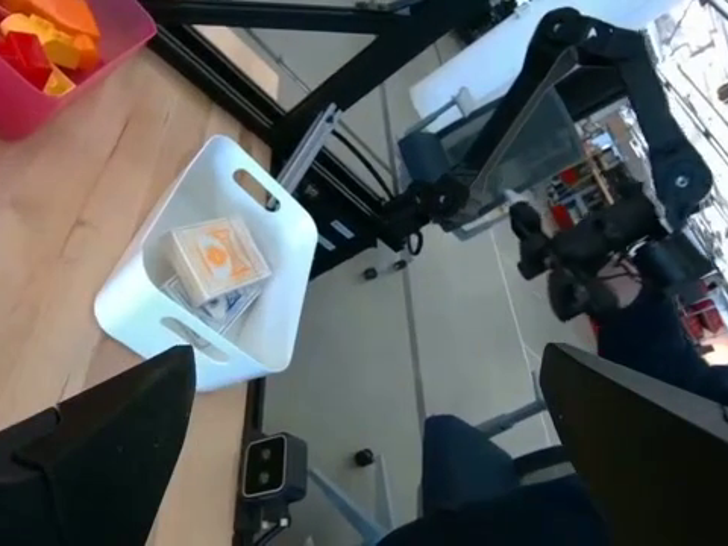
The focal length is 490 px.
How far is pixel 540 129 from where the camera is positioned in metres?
2.365

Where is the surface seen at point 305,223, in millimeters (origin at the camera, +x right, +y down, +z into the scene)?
(-59, -49, 490)

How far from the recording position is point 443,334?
2808 mm

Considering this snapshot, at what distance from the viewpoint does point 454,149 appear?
2529mm

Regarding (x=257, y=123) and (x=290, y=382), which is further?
(x=290, y=382)

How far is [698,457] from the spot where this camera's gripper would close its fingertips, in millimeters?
59

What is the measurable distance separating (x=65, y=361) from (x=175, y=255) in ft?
0.377

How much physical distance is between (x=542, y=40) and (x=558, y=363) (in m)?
0.654

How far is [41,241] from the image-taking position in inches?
13.27

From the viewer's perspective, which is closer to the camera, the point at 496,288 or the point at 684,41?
the point at 496,288

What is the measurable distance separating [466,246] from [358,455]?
2327 millimetres

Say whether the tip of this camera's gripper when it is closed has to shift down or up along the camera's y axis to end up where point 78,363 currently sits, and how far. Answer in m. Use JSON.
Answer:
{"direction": "down", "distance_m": 0.042}

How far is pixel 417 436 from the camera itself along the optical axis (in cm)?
216.3

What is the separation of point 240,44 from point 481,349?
2.746 meters

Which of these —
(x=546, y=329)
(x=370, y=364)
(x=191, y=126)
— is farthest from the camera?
(x=546, y=329)

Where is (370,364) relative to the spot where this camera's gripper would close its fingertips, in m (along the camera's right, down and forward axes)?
(0.024, 0.373, 2.003)

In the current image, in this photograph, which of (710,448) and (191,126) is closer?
(710,448)

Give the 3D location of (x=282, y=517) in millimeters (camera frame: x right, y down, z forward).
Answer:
(-61, 184, 362)

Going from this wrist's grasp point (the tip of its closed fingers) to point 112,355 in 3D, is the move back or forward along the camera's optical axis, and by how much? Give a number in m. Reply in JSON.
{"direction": "forward", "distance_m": 0.236}

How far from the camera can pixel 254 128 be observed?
62.8cm

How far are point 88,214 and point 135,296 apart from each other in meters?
0.115

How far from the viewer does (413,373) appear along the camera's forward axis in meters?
2.361

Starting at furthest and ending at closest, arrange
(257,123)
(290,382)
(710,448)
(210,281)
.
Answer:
(290,382) → (257,123) → (210,281) → (710,448)

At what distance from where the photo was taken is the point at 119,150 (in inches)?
17.10

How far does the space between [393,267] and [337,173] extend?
1.951 metres

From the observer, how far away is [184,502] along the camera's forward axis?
1.120 ft

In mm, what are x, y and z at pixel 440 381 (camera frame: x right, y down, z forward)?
(388, 557, 2552)
